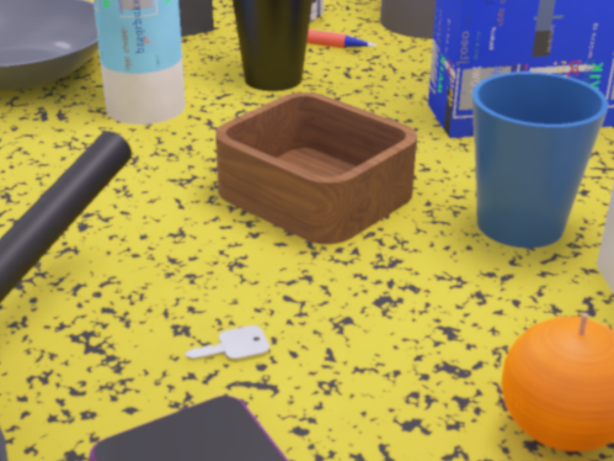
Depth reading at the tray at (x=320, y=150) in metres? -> 0.662
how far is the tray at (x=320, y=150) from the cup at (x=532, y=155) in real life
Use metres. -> 0.178
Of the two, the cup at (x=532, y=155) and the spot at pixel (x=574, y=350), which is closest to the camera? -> spot at pixel (x=574, y=350)
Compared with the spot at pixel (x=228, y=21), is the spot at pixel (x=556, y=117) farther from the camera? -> No
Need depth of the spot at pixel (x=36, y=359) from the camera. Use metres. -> 0.477
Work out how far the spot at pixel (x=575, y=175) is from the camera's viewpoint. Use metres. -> 0.541
